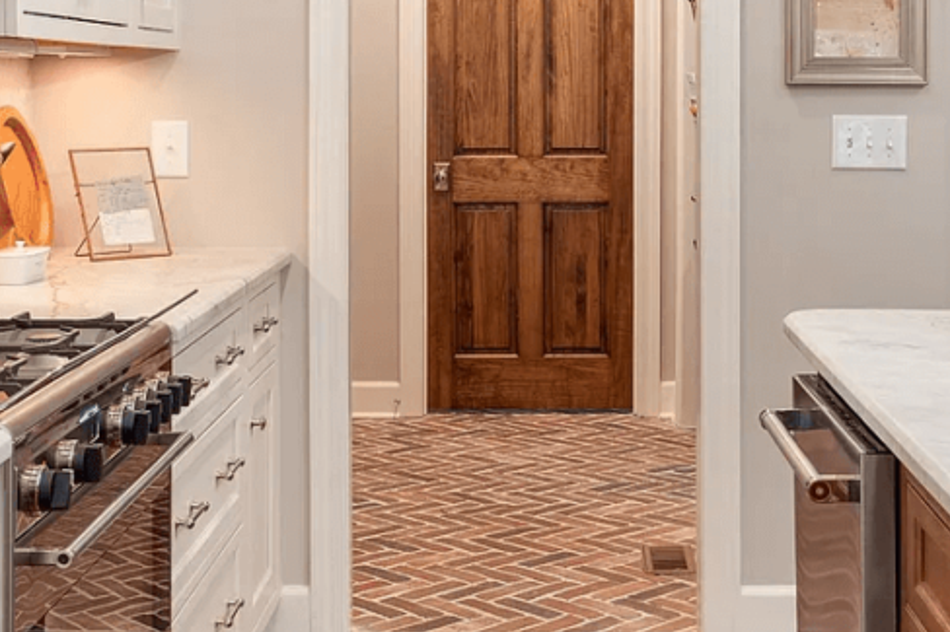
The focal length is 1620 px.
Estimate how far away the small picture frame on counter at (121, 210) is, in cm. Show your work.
Opposite edges: (121, 147), (121, 259)
True span: about 24.9 cm
Span in pixels = 259 - 147 = 112 px
Depth = focal length * true span / span in pixels = 1620 * 24.9 / 112 = 360.2 cm
